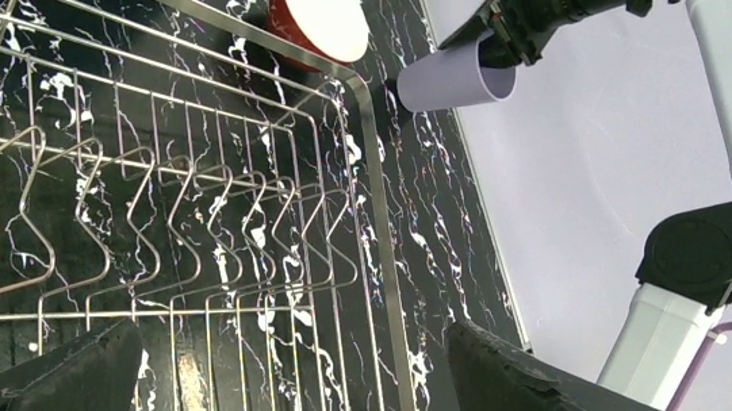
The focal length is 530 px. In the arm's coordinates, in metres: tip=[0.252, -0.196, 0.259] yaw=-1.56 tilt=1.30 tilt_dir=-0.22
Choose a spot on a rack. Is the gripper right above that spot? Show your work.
Rack: pixel (171, 176)
Going straight down, the gripper lands at: (39, 395)
Gap right in the picture ≈ 0.070 m
Gap up in the picture ≈ 0.181 m
Picture right, in the arm's axes = (cos(yaw), sin(yaw)) = (cos(-1.56), sin(-1.56)) = (0.011, -1.000)
Picture up, in the arm's axes = (-sin(yaw), cos(yaw)) = (1.000, 0.011)
Move = gap right · picture right + gap up · picture up = 0.070 · (0.011, -1.000) + 0.181 · (1.000, 0.011) = (0.182, -0.068) m
Target = tip + move = (0.252, -0.196) + (0.182, -0.068) = (0.434, -0.264) m
Distance to move = √(0.182² + (-0.068)²) = 0.194 m
Lined up (within 0.02 m)? 0.194 ≥ 0.02, so no
